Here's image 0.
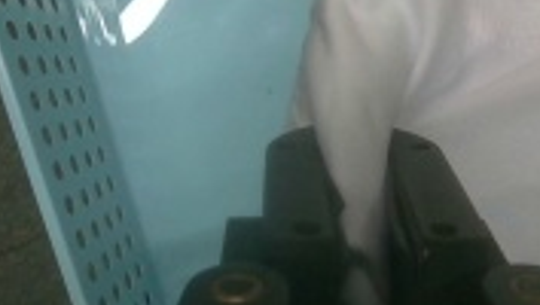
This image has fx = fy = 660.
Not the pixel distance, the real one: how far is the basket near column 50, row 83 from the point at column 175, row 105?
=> approximately 6.7 centimetres
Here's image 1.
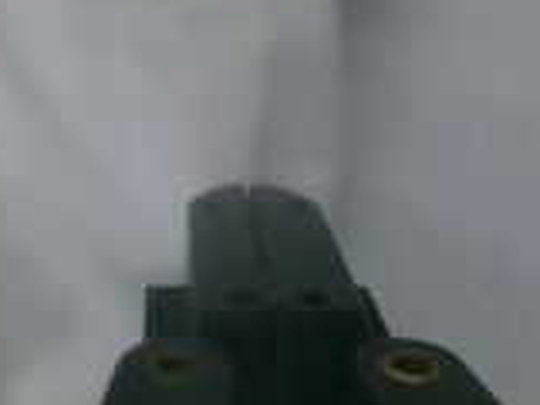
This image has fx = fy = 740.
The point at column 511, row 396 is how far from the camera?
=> approximately 11.0 centimetres
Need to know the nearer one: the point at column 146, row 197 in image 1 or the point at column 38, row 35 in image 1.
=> the point at column 146, row 197 in image 1
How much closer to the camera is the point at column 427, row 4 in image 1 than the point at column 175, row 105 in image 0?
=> 19.2 centimetres
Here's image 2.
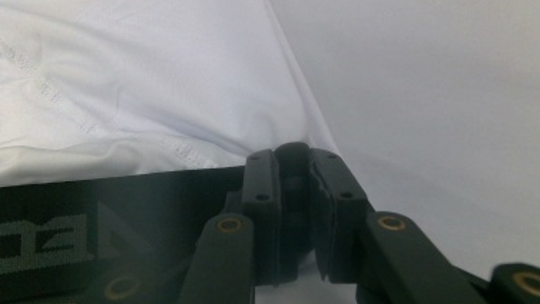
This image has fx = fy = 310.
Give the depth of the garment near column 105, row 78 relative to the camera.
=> approximately 16.2 centimetres
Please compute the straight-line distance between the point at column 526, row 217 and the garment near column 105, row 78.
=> approximately 19.6 centimetres
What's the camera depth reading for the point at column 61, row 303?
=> approximately 9.8 centimetres
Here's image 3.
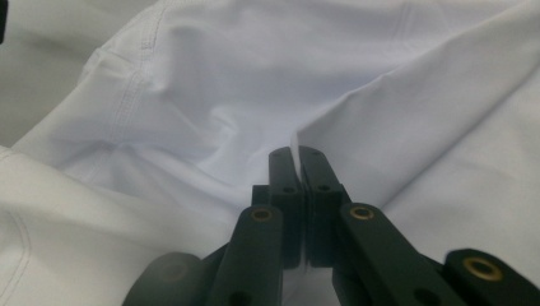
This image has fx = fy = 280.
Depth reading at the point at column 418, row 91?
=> approximately 12.6 centimetres
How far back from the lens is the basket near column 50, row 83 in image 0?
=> approximately 28.8 centimetres
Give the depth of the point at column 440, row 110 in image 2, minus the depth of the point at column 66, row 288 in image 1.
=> 3.8 centimetres
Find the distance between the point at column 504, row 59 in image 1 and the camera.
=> approximately 13.8 centimetres
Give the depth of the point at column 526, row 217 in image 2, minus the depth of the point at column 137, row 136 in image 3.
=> -2.5 centimetres
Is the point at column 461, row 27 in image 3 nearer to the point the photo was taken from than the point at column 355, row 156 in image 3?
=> no
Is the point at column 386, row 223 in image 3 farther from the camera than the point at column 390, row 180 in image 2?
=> no
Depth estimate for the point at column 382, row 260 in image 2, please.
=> approximately 6.0 centimetres
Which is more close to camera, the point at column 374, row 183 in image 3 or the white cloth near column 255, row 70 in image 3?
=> the point at column 374, row 183 in image 3
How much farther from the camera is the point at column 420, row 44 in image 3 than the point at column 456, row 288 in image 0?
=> 7.4 centimetres
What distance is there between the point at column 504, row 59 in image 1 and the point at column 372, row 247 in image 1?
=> approximately 4.6 centimetres
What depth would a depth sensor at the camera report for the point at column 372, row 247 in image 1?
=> approximately 11.9 centimetres
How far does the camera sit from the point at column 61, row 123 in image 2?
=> approximately 15.7 centimetres
